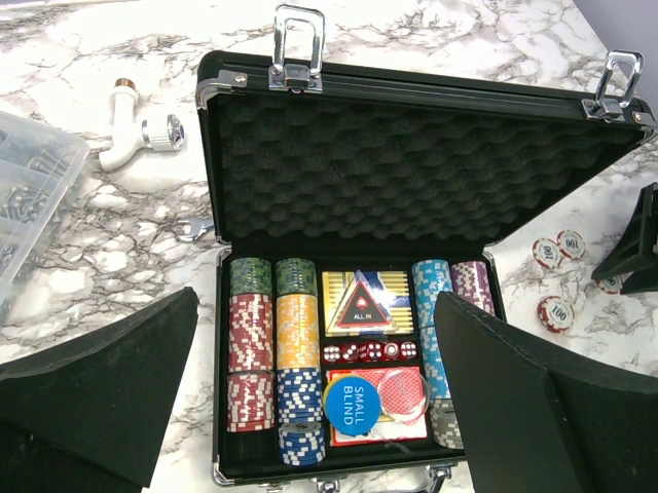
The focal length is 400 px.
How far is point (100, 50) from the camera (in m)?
0.479
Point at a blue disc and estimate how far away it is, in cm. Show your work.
Position in the image: (353, 406)
Edges: (352, 376), (352, 435)
Span in pixels = 435 - 376 = 59 px
Actual span ≈ 5.0 cm
Distance from the camera = focal length * actual span / span in pixels = 400 * 5.0 / 59 = 33.9 cm
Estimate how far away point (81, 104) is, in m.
0.450
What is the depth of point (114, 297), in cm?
38.7
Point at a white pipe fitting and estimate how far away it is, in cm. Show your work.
Position in the image: (131, 136)
Edges: (114, 124), (183, 138)
Span in pixels = sqrt((183 - 114)^2 + (138 - 124)^2) = 70 px
Actual span ≈ 7.4 cm
Distance from the camera = focal length * actual span / span in pixels = 400 * 7.4 / 70 = 42.3 cm
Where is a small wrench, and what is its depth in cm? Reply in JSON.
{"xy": [199, 225], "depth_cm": 42.6}
